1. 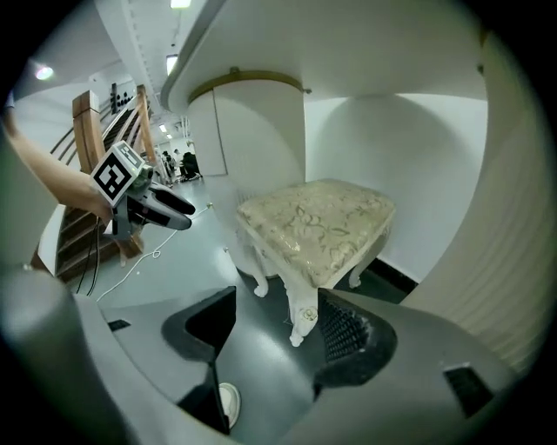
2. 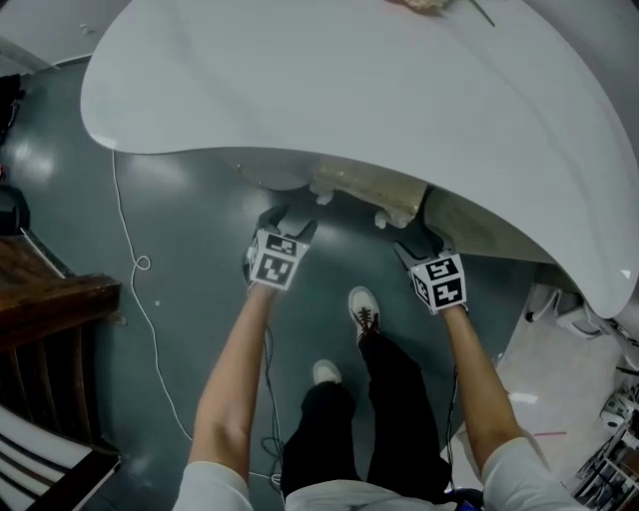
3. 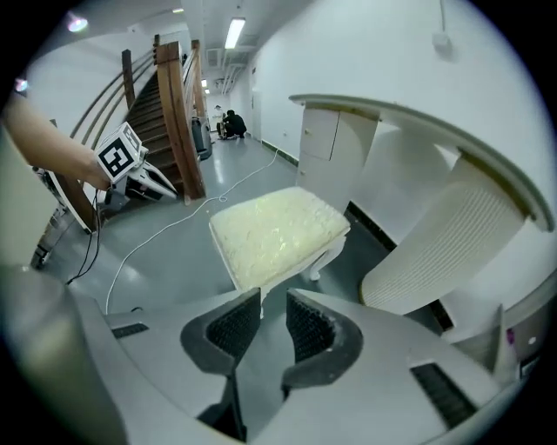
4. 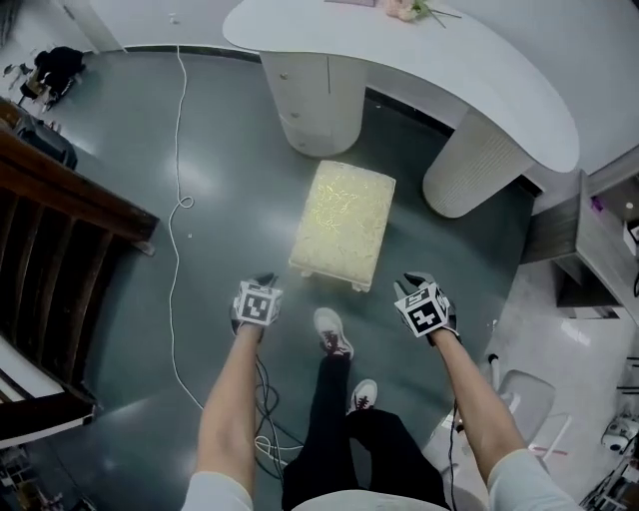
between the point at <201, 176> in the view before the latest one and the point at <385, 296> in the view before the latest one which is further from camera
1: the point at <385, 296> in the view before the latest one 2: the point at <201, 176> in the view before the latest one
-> 2
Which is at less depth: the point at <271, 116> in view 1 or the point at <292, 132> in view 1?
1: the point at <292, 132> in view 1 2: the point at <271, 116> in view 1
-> 2
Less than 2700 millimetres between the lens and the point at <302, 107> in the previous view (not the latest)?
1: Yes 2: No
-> 1
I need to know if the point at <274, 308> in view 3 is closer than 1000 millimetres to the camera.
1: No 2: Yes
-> 2
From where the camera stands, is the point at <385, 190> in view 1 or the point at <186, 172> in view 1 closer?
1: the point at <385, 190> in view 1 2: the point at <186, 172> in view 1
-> 1
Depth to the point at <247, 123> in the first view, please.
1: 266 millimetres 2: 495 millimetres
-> 1
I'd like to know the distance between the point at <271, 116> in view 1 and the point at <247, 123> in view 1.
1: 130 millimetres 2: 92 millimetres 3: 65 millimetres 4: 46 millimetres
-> 3
